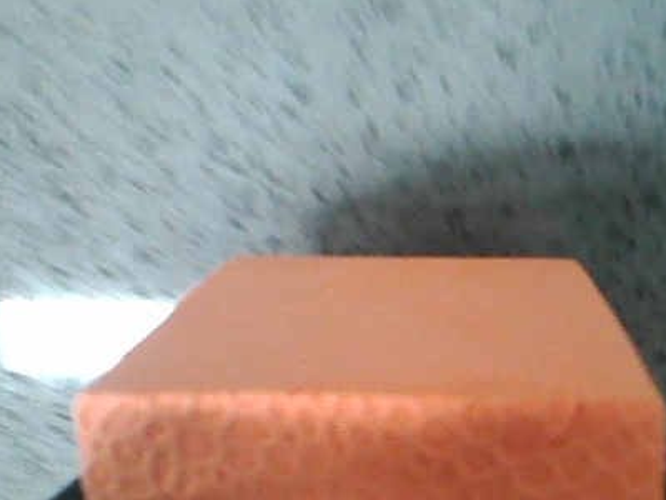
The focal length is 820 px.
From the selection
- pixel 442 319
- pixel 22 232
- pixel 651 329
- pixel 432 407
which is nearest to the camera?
pixel 432 407

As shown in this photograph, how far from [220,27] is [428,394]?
10.0 cm

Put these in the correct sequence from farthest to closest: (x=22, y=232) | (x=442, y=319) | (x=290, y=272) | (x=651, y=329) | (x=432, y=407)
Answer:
(x=22, y=232) > (x=651, y=329) > (x=290, y=272) > (x=442, y=319) > (x=432, y=407)

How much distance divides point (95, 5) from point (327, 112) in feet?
0.16

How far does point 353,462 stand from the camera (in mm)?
84

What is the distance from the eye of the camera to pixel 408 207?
0.16 m

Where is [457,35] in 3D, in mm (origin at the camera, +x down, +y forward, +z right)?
(-40, 150, 23)

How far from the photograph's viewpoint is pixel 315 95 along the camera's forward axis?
0.16 m

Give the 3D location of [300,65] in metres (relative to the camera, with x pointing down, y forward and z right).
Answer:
(-0.035, 0.157, -0.006)

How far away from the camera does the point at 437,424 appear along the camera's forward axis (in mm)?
82

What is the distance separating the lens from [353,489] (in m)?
0.09

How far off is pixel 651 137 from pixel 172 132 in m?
0.09

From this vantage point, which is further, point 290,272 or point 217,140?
point 217,140

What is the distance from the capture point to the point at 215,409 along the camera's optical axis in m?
0.09

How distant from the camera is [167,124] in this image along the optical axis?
16.4 cm

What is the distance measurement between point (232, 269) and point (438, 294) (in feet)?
0.12

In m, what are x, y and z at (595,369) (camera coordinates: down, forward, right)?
(0.013, 0.086, 0.028)

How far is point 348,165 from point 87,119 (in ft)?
0.17

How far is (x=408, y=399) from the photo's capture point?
8.2 centimetres

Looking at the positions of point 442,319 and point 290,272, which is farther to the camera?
point 290,272

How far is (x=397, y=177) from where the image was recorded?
0.16 meters

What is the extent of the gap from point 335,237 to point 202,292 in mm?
47

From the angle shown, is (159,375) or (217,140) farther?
(217,140)
